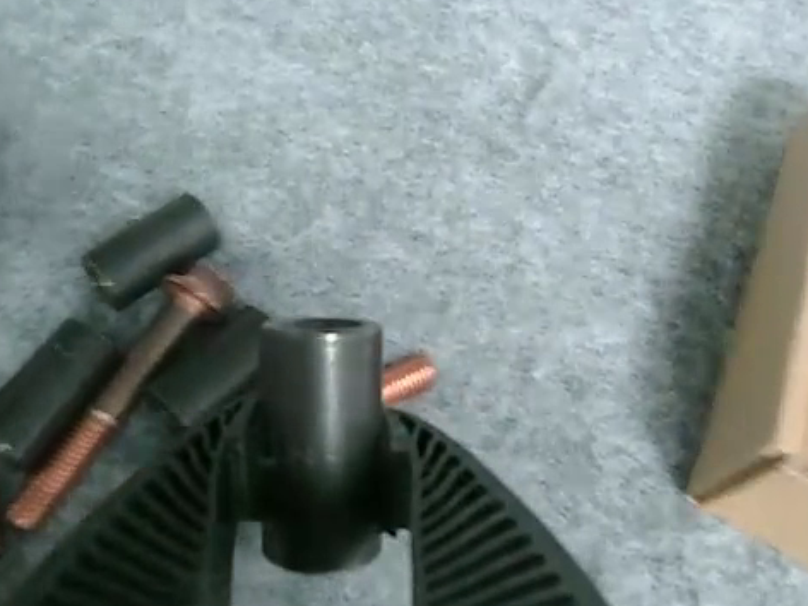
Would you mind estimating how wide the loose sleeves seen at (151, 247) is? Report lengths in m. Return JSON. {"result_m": 0.017}
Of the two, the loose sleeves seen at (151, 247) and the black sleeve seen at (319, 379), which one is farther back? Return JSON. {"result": "loose sleeves"}
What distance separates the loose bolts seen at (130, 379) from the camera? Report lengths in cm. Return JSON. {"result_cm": 18.5}
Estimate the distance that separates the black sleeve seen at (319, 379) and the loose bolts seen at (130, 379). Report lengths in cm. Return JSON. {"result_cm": 8.8}
